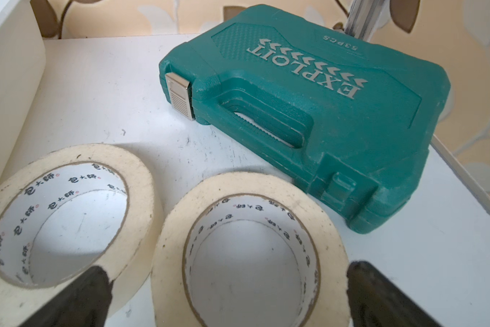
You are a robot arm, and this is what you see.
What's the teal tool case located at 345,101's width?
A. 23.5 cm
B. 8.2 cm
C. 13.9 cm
A.

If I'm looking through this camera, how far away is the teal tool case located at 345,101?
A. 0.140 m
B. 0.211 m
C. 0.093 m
B.

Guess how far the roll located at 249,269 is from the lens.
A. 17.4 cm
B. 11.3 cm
A.

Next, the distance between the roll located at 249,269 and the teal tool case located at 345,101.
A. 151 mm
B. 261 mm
A.

